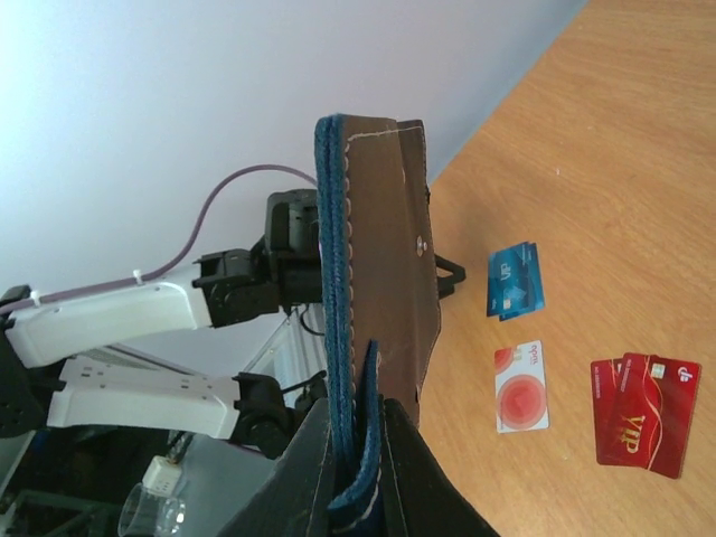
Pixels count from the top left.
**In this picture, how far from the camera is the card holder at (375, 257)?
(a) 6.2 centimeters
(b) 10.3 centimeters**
b

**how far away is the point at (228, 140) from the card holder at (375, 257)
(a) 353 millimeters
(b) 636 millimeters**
b

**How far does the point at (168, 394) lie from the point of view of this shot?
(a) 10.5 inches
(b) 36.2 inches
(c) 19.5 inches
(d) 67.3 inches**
c

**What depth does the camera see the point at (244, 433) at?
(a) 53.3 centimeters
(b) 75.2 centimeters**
a

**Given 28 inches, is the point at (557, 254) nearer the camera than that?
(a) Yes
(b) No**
a

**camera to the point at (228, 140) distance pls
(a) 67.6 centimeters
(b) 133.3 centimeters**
a

